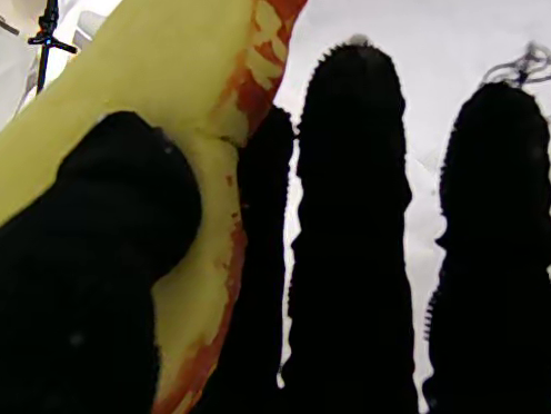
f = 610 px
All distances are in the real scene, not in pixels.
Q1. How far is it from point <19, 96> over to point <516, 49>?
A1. Straight line: 1.237 m.

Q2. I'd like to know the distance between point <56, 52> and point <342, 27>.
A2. It's about 0.877 m.

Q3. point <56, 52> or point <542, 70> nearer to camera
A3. The closer one is point <542, 70>.

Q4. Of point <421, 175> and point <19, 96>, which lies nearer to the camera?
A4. Looks like point <421, 175>.

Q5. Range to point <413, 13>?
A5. 0.757 m, roughly.

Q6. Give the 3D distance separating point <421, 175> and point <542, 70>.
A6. Roughly 0.209 m in a straight line.

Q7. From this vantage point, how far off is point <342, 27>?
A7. Roughly 0.813 m.

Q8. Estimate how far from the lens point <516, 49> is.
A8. I'd say 0.712 m.

